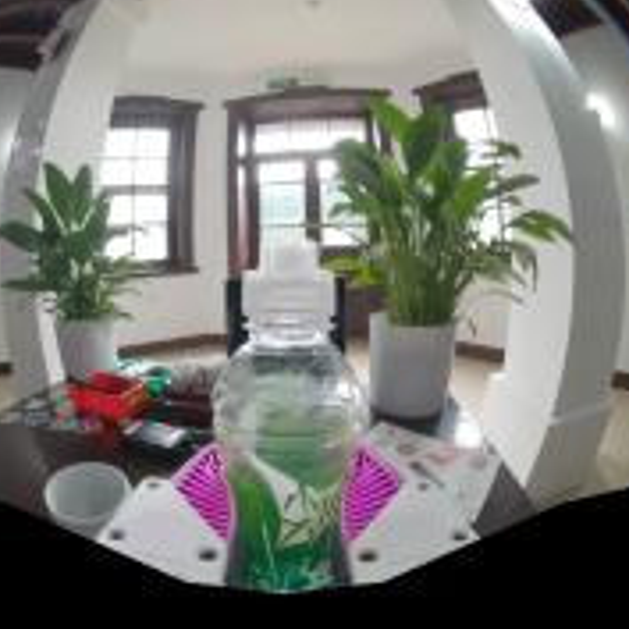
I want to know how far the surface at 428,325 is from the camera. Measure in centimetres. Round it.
Maybe 51 cm.

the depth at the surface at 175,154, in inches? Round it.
Estimated at 120 in.

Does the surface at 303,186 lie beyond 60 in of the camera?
Yes.

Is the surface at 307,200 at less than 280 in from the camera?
Yes.

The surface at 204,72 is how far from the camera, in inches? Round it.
Maybe 101 in.

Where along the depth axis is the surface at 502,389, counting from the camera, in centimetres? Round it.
The camera is 116 cm from the surface at 502,389.

